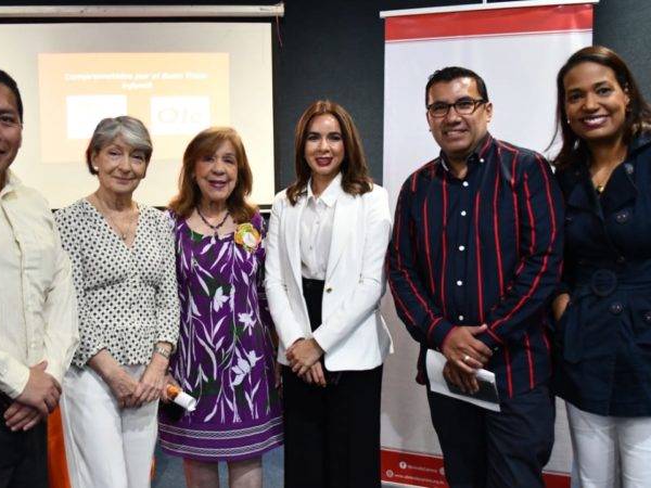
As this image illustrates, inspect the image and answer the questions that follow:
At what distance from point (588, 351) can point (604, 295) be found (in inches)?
6.8

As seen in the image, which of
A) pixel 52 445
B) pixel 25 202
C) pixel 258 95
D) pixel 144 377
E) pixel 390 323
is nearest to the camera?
pixel 25 202

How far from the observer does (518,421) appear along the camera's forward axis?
184 cm

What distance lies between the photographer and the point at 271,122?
3968 mm

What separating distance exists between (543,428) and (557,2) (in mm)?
2099

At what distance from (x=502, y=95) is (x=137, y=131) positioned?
186 cm

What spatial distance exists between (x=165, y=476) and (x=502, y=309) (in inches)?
90.1

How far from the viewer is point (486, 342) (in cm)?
183

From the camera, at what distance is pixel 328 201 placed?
2.23 metres

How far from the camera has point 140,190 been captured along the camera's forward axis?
400cm

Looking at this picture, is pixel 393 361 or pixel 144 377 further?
pixel 393 361

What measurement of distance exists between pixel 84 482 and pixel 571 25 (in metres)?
2.88

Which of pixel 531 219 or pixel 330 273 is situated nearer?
pixel 531 219

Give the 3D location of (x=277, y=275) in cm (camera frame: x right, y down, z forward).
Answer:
(-18, 12, 225)

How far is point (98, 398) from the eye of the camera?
1.94 m

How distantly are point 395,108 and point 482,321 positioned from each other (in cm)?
159

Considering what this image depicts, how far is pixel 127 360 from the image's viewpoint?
6.44 ft

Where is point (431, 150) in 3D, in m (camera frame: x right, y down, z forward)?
(0.54, -0.48, 3.11)

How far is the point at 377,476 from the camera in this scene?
7.34ft

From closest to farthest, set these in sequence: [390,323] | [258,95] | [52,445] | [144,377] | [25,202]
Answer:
1. [25,202]
2. [144,377]
3. [52,445]
4. [390,323]
5. [258,95]

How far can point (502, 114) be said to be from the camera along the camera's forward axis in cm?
303

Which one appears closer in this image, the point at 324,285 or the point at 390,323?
the point at 324,285

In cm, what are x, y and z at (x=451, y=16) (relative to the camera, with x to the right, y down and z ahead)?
(64, -115, 307)
